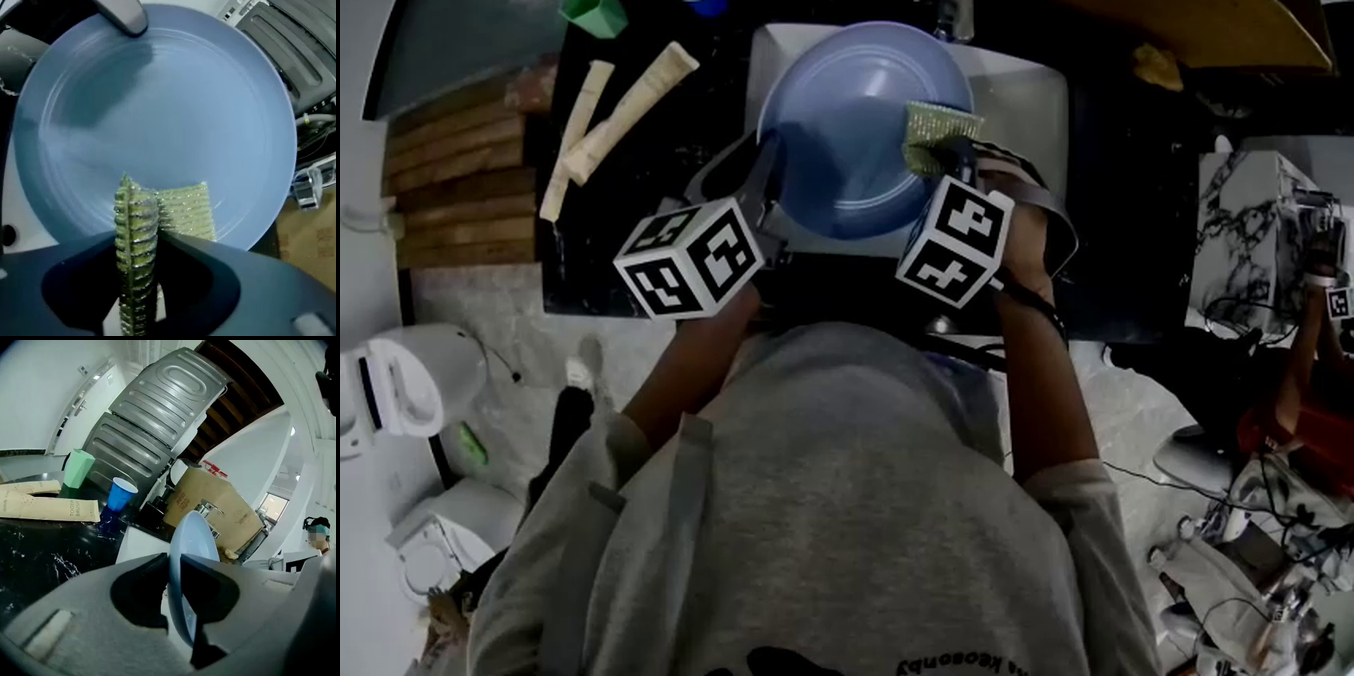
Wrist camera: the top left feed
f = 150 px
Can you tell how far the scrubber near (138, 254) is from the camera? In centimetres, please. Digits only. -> 6.0
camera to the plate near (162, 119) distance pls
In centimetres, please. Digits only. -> 14.0
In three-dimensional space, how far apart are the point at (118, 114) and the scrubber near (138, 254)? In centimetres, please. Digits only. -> 12.2
